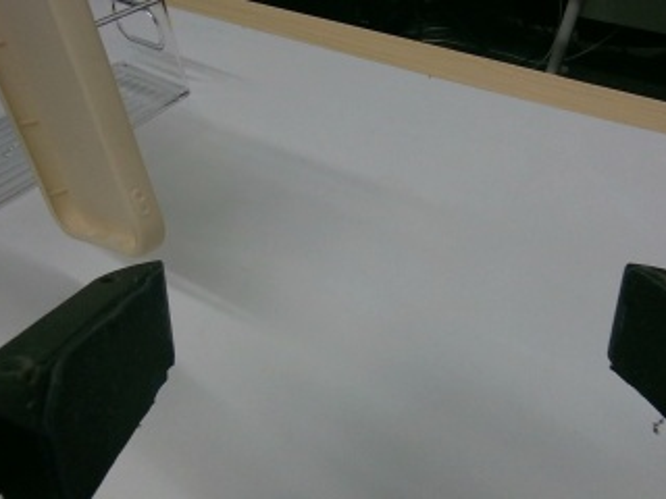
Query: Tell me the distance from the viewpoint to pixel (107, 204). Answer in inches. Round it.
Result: 7 inches.
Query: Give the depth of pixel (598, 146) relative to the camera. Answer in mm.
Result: 295 millimeters.
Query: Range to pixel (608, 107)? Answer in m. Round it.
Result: 0.37 meters.
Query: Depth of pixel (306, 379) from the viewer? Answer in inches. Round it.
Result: 8 inches.
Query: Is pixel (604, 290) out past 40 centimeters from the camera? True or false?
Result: False.
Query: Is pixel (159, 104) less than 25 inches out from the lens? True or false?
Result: True.
